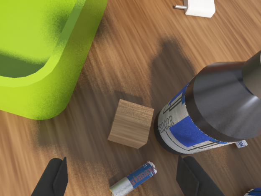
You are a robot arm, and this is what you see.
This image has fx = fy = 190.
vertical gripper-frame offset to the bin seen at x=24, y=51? Up by 3.4in.
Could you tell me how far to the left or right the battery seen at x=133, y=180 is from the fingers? Right by 0.5in.
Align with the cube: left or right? Right.
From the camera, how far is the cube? About 7.2in.
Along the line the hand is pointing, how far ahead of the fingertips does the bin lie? About 4.7in.
